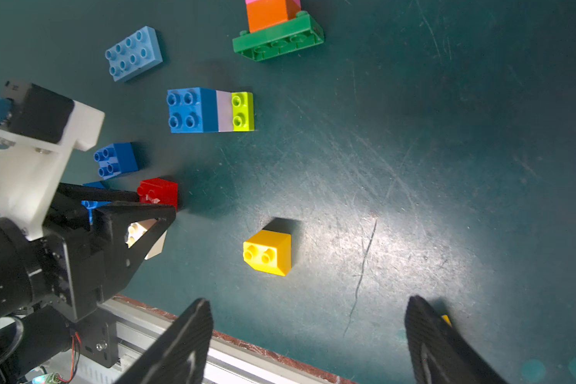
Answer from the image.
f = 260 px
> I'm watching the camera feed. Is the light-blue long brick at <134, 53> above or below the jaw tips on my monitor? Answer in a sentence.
The light-blue long brick at <134, 53> appears above the jaw tips in the camera image.
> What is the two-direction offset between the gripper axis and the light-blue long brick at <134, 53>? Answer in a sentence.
Move 17.3 cm left and 6.8 cm up.
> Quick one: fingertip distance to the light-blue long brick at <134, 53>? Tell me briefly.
28.8 cm.
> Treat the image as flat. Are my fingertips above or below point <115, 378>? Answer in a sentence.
The fingertips appear above point <115, 378> in the image.
